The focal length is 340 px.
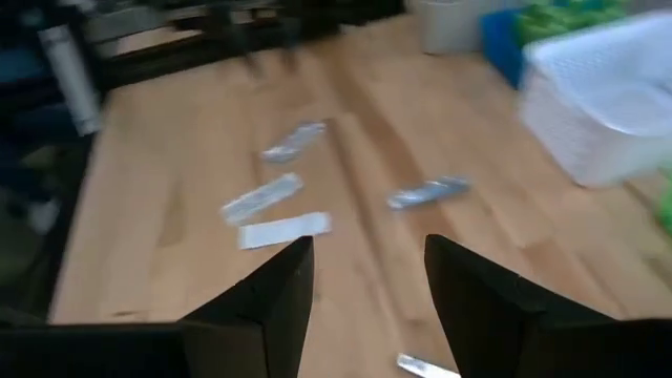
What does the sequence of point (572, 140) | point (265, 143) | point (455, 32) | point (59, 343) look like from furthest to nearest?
1. point (455, 32)
2. point (265, 143)
3. point (572, 140)
4. point (59, 343)

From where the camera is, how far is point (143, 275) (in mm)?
339

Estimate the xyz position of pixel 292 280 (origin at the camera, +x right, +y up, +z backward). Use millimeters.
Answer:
(-11, -20, -75)

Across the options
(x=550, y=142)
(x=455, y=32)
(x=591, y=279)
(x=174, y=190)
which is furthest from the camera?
(x=455, y=32)

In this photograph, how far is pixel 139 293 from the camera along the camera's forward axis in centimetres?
32.8

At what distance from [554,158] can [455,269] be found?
0.352 metres

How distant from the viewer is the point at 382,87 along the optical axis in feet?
1.572

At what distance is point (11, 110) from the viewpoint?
53.4 cm

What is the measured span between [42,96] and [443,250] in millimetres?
687

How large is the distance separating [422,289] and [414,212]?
81 millimetres

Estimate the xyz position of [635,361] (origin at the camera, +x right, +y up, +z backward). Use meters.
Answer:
(0.034, -0.020, -0.039)

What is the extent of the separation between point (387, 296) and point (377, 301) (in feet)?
0.034

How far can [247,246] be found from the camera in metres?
0.346

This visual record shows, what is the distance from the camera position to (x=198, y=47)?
56.5 centimetres

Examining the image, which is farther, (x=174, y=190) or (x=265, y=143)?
(x=265, y=143)

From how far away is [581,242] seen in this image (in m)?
0.311

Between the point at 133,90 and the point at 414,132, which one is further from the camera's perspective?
the point at 133,90

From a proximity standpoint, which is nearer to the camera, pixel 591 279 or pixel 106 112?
pixel 591 279

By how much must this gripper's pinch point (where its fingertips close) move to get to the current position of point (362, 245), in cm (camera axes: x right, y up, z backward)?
(1.0, -3.6, -22.5)

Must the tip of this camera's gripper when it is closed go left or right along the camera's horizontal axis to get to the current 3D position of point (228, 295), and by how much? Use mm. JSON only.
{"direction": "left", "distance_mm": 33}

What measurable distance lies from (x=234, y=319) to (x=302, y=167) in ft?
1.152

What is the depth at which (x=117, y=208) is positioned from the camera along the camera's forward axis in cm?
39.6

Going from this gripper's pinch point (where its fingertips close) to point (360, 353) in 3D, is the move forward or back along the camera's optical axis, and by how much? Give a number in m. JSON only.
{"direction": "forward", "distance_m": 0.166}

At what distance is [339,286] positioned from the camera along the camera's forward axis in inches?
12.25

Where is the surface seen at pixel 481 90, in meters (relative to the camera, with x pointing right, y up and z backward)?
(0.187, 0.131, -0.454)

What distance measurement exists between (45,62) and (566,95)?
689mm

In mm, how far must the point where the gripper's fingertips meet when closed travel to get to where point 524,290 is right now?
49
